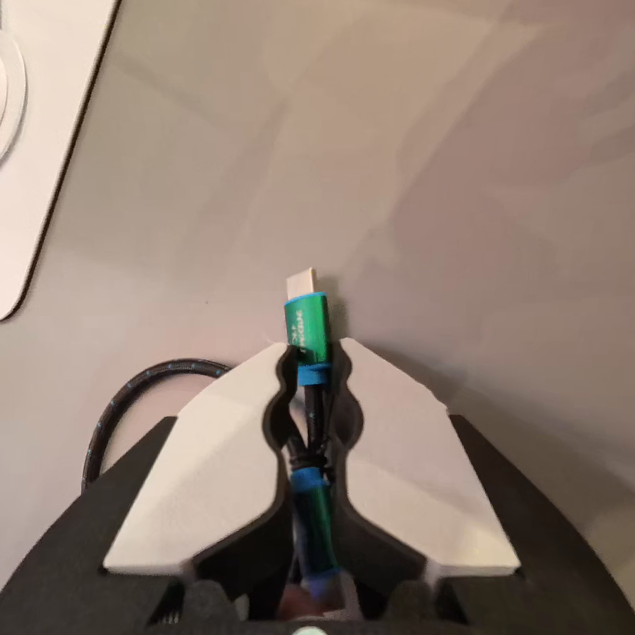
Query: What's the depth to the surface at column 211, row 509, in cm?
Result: Maybe 6.6 centimeters.
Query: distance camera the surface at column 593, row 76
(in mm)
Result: Approximately 133 millimeters.
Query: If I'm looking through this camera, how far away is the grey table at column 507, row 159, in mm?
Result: It's about 138 millimeters away.
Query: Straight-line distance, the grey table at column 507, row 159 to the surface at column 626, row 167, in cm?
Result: About 3.2 centimeters.
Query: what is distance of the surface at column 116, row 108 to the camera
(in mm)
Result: It's about 220 millimeters away.
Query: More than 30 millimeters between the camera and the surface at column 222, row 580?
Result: Yes
